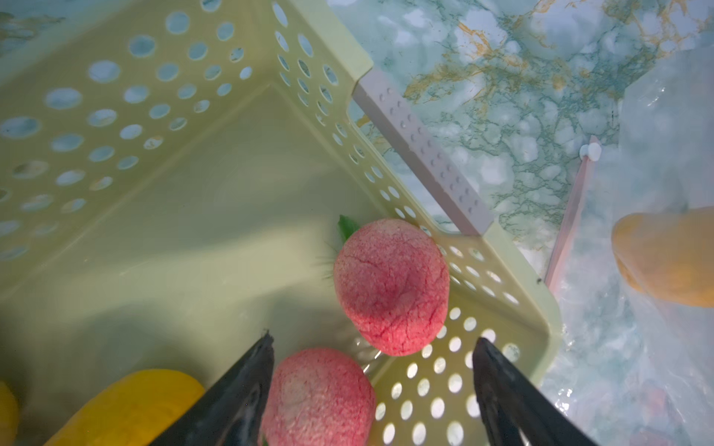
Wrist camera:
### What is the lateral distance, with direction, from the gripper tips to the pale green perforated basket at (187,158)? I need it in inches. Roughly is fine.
Left 4 in.

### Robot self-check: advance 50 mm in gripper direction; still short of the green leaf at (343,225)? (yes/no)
Yes.

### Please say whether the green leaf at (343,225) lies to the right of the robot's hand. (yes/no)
No.

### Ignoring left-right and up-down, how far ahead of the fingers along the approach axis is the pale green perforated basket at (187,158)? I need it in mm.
Around 89 mm.

